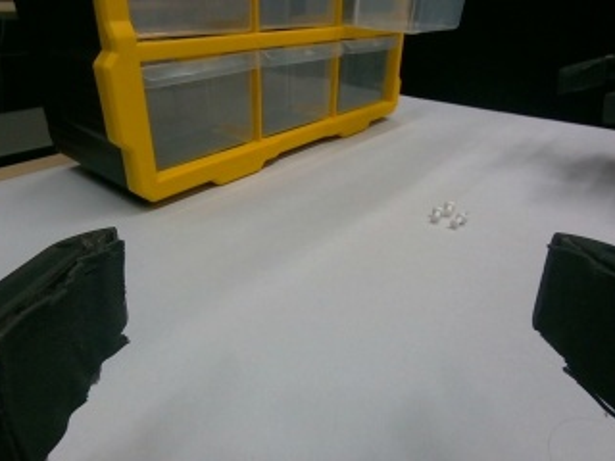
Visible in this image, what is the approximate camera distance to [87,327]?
76 mm

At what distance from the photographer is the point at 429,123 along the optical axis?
1.838 ft

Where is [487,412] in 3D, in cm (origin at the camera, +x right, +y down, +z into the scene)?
(7.8, 7.9, 18.4)

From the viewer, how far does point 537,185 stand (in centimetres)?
39.7

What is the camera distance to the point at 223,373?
0.639 ft

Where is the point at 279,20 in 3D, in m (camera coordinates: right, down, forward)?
(-0.025, -0.191, 0.376)

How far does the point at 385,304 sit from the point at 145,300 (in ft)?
0.453

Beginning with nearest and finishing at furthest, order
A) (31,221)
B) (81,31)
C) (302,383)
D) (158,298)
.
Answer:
(302,383) → (158,298) → (81,31) → (31,221)

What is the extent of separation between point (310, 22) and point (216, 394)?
35.9 centimetres

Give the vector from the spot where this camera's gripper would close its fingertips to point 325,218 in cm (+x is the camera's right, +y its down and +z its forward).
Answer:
(0.9, -1.2, 21.6)

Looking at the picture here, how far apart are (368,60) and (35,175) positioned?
0.382 m

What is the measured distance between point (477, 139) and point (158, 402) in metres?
0.467

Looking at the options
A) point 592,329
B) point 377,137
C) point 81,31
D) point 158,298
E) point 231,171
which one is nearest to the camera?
point 592,329

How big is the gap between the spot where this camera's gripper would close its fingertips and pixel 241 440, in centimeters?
10.4

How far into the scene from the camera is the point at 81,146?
350mm

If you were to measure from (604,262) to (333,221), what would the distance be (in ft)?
0.816

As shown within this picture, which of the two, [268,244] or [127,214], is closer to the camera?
[268,244]

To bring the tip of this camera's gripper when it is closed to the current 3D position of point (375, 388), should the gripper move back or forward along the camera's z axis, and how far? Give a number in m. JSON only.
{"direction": "forward", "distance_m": 0.080}

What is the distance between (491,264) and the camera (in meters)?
0.283

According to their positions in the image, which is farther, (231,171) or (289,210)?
(231,171)

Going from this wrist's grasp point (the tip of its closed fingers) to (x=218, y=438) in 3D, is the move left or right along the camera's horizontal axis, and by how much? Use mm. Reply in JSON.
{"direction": "left", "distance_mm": 41}

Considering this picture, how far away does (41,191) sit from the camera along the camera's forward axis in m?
0.349

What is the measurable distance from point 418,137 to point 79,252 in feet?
1.584

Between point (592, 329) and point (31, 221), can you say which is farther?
point (31, 221)

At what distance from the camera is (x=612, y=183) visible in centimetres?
40.4

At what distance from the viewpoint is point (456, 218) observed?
33.1 centimetres

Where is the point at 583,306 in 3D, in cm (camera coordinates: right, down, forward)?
(5.2, 1.4, 8.1)
